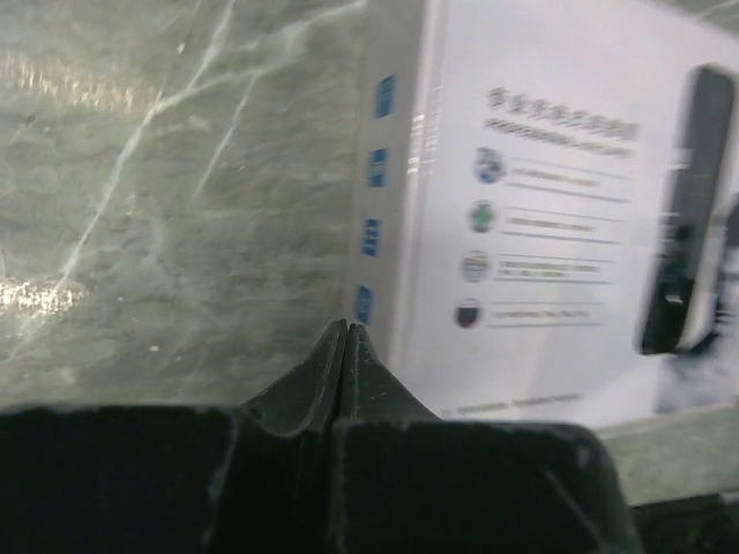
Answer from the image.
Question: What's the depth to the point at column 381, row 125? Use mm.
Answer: ~191 mm.

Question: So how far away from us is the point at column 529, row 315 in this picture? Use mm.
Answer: ~203 mm.

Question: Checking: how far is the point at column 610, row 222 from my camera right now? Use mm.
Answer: ~212 mm.

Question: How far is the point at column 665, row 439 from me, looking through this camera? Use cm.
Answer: ~37.9 cm.

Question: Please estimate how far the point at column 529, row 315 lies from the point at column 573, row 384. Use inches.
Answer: ~2.0 in.

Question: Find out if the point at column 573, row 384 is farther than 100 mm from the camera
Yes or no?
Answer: Yes.

